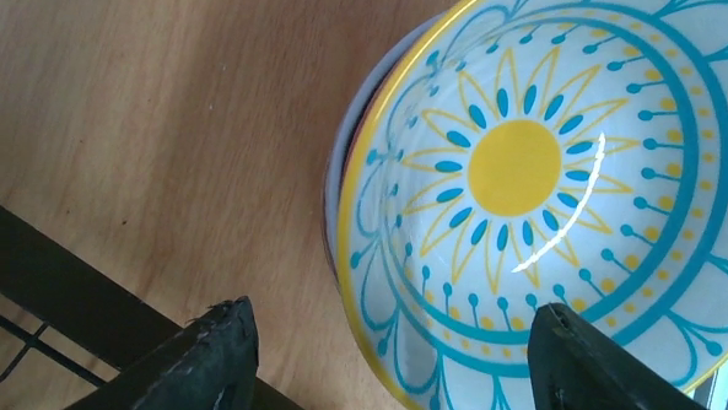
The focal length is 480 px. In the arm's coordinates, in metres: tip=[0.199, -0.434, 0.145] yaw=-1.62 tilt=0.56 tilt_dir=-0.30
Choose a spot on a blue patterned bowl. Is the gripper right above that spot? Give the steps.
Blue patterned bowl: at (573, 144)
Spot straight below the gripper: (385, 316)
Offset right in the image ~ 0.064 m
Offset up in the image ~ 0.043 m
Image right, in the arm's axes = (cos(yaw), sin(yaw)) = (cos(-1.62), sin(-1.62)) = (-0.049, -0.999)
Image up, in the arm's axes = (-sin(yaw), cos(yaw)) = (0.999, -0.049)
Move = offset right * image right + offset up * image up = 0.064 * (-0.049, -0.999) + 0.043 * (0.999, -0.049) = (0.040, -0.066) m
Target = tip + move = (0.199, -0.434) + (0.040, -0.066) = (0.239, -0.500) m
Distance to move = sqrt(0.040**2 + (-0.066)**2) = 0.077 m
Lined up (within 0.02 m)? 0.077 >= 0.02, so no
